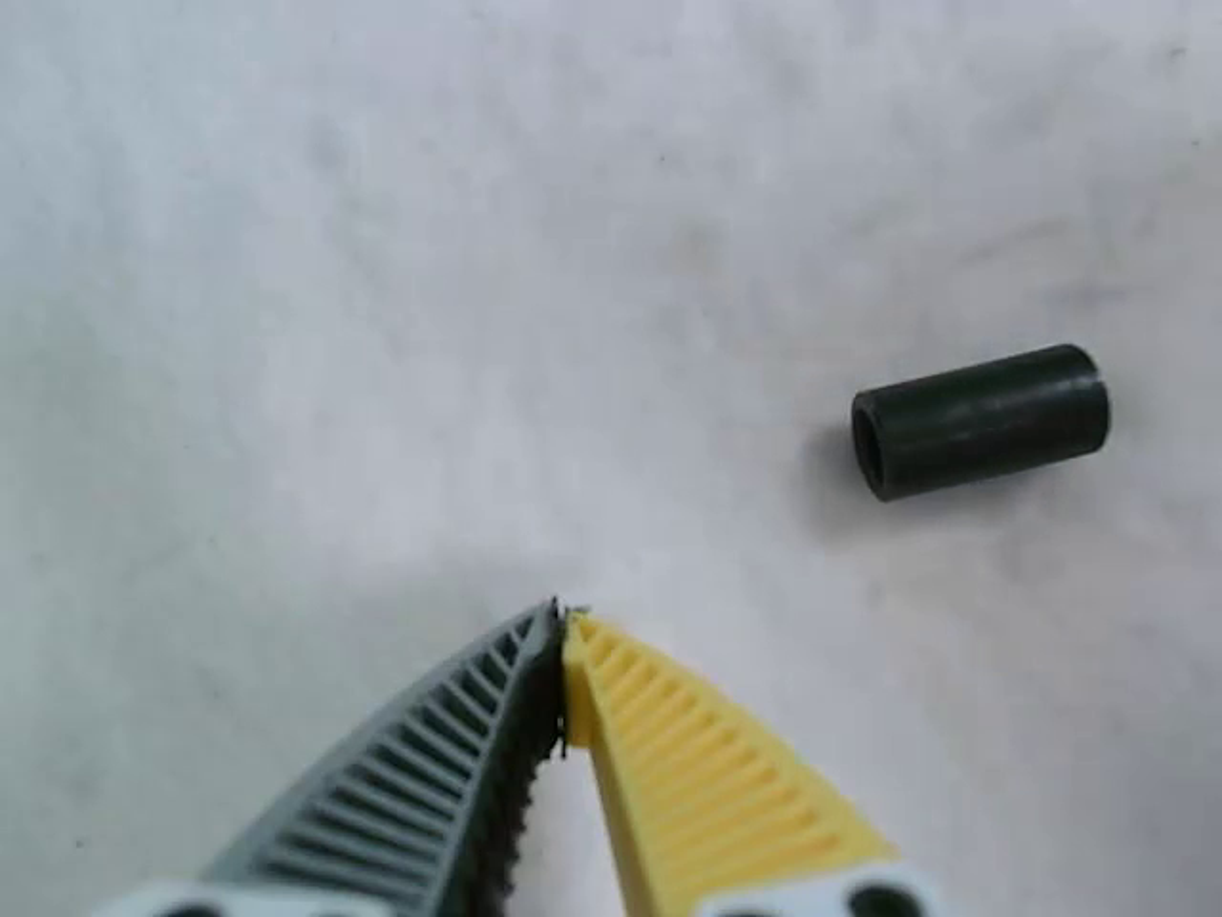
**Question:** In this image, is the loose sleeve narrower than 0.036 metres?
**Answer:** Yes

